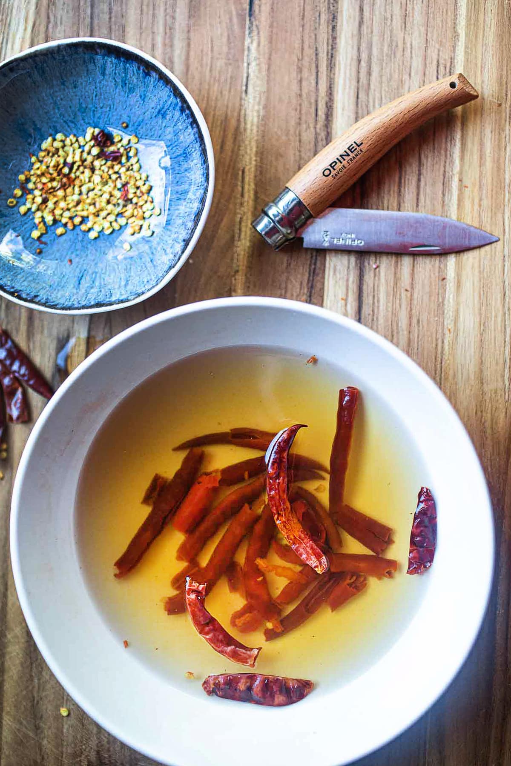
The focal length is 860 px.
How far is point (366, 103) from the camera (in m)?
0.366
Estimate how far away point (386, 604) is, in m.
0.362
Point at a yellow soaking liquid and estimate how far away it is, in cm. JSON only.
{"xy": [227, 408], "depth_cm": 36.7}
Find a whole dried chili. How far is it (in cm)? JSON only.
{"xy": [284, 505], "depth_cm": 35.8}
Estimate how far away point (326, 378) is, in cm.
36.2
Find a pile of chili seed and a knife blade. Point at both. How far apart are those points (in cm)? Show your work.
Pile of chili seed: pixel (87, 185), depth ~ 37.3 cm
Knife blade: pixel (391, 232), depth ~ 36.0 cm
Offset across the image ~ 13.3 cm
Depth offset = 37.3 - 36.0 = 1.3 cm
Total distance = sqrt(offset across the image**2 + depth offset**2) = sqrt(13.3**2 + 1.3**2) = 13.4 cm
